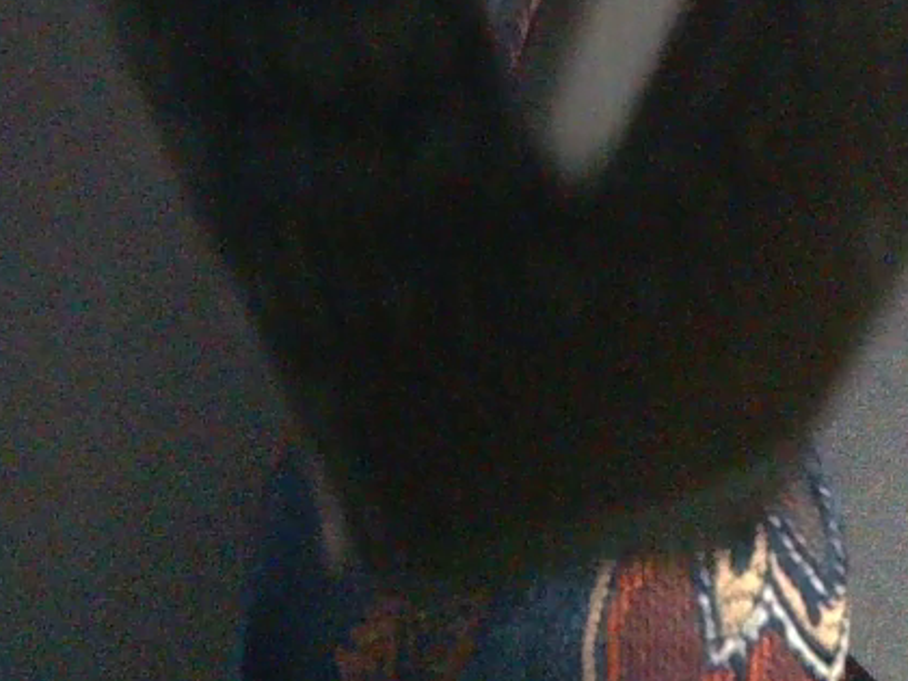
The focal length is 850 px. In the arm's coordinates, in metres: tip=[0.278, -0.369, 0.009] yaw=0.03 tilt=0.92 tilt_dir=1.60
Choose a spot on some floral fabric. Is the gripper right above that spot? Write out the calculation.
Floral fabric: pixel (729, 653)
Where the gripper would land: (562, 570)
Gap right in the image ≈ 0.011 m
Gap up in the image ≈ -0.011 m
Image right, in the arm's axes = (cos(yaw), sin(yaw)) = (cos(0.03), sin(0.03)) = (1.000, 0.030)
Image up, in the arm's axes = (-sin(yaw), cos(yaw)) = (-0.030, 1.000)
Move = gap right * image right + gap up * image up = 0.011 * (1.000, 0.030) + (-0.011) * (-0.030, 1.000) = (0.011, -0.011) m
New position = tip + move = (0.278, -0.369) + (0.011, -0.011) = (0.289, -0.380) m
Length of the move = sqrt(0.011^2 + (-0.011)^2) = 0.016 m
Lined up (within 0.02 m)? 0.016 < 0.02, so yes
